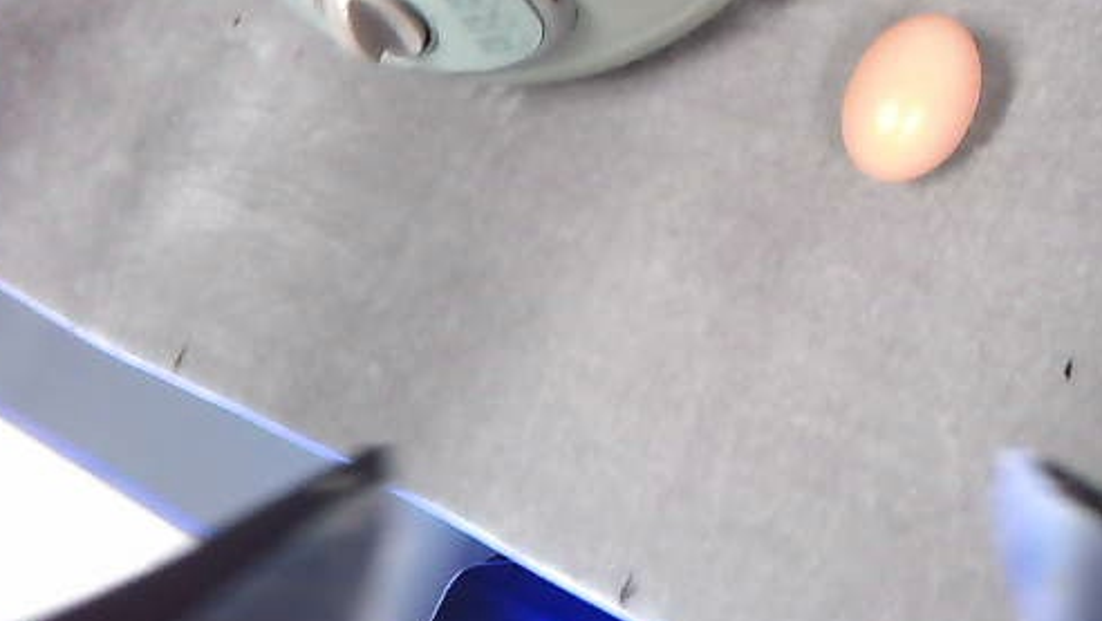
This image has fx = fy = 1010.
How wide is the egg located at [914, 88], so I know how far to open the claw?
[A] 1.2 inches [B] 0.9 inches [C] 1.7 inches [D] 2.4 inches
C

